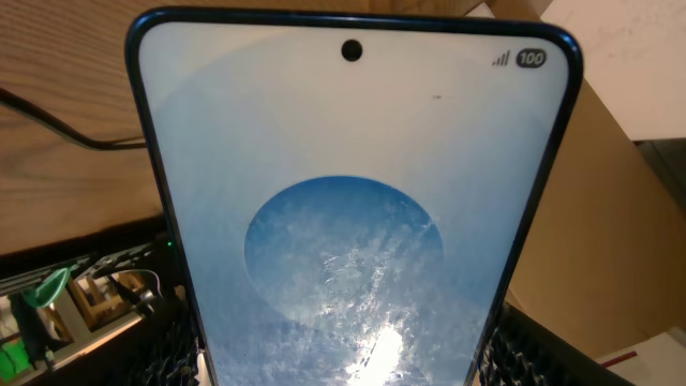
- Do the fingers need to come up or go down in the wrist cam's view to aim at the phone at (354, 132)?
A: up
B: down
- A: up
